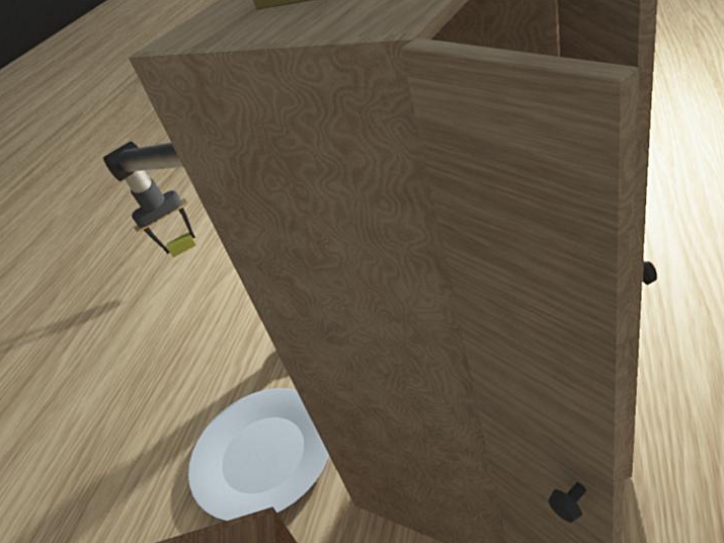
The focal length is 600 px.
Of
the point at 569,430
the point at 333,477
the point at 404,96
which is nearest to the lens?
the point at 404,96

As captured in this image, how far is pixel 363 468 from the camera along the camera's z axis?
0.830 meters

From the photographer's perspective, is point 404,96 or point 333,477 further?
point 333,477

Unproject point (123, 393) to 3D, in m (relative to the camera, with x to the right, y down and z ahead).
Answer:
(-0.510, 0.260, 1.275)

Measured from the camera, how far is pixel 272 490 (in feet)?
3.269

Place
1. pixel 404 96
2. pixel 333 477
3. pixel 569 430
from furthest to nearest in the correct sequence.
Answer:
1. pixel 333 477
2. pixel 569 430
3. pixel 404 96

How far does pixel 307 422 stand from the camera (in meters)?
1.081

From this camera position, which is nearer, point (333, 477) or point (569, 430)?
point (569, 430)

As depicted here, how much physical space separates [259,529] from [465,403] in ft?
0.831

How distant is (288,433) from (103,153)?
1.719 metres

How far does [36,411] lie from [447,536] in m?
0.946

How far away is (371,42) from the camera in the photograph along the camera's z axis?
14.68 inches

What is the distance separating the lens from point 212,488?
1.022 meters

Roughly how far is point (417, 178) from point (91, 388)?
1.134 metres

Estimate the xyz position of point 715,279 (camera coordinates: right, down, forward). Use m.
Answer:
(0.646, 0.014, 1.109)

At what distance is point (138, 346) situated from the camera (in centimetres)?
138.1

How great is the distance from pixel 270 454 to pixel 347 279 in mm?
612

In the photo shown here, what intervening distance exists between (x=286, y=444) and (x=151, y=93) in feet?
2.360

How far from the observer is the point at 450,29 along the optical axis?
2.131ft

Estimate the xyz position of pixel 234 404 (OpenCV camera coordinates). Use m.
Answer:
(-0.244, 0.254, 1.146)

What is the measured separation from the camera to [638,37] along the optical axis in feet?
1.542

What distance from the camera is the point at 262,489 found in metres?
1.005
